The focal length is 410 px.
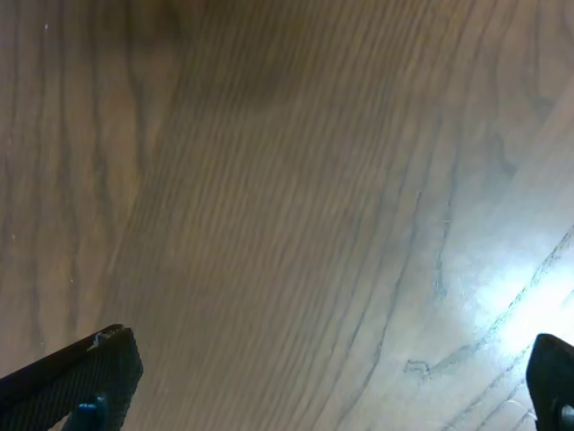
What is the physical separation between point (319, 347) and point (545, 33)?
0.205 m

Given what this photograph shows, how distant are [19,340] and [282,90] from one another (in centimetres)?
22.8

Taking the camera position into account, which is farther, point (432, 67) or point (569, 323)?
point (569, 323)

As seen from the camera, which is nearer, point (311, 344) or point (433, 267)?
point (433, 267)

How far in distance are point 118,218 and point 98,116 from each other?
56mm

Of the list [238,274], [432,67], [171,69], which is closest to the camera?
[432,67]

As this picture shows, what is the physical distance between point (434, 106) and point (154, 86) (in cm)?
14.4

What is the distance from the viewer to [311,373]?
0.248 m

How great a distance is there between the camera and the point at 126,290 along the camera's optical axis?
0.827ft

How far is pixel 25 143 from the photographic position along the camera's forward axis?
23.8 cm

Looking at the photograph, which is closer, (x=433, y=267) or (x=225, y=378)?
(x=433, y=267)

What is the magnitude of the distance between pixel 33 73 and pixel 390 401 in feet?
0.897

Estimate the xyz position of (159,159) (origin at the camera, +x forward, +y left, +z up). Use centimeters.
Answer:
(22.8, 6.8, 3.0)

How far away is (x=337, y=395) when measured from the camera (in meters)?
0.250

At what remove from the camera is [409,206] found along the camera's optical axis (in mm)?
213

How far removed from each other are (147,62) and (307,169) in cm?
9.8

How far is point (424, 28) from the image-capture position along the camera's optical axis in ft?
0.625

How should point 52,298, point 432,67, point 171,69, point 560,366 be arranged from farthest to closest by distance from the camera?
point 52,298 > point 171,69 > point 432,67 > point 560,366

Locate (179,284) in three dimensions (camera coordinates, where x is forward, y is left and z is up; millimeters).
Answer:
(246, 62, -40)

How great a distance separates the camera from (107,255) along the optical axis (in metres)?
0.248

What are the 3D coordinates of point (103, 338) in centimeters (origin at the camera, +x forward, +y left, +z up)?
(8.7, 3.7, -2.5)

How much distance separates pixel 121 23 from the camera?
21.3 cm

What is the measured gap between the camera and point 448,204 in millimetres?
210
